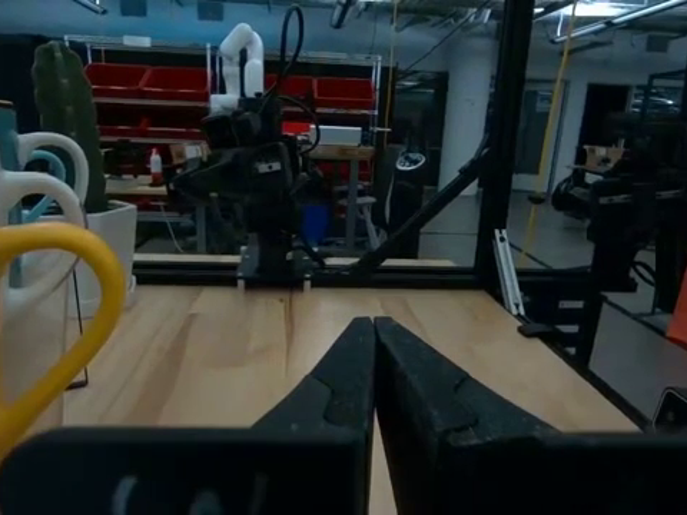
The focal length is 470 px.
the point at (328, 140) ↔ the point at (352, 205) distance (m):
0.42
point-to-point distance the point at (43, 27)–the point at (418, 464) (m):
5.34
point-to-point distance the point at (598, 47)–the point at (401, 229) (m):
5.20
